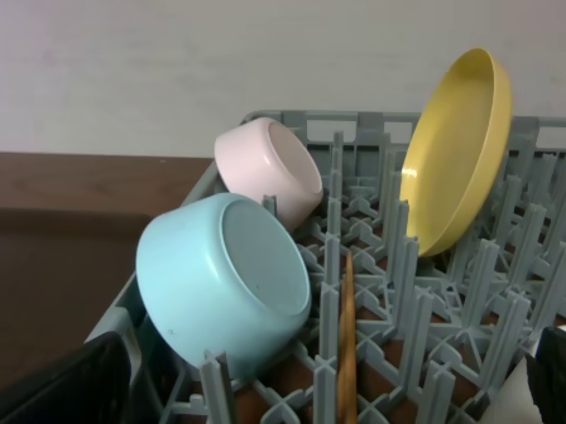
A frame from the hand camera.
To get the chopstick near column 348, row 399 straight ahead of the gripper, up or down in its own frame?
down

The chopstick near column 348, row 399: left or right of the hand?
right

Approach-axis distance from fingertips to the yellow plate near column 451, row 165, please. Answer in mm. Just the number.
284

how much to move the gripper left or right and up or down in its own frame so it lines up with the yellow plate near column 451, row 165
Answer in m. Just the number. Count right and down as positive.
+0.114, +0.041

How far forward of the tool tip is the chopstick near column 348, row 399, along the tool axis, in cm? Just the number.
10.4

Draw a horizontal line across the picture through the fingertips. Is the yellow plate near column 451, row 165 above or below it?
above

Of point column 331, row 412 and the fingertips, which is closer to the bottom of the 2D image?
point column 331, row 412

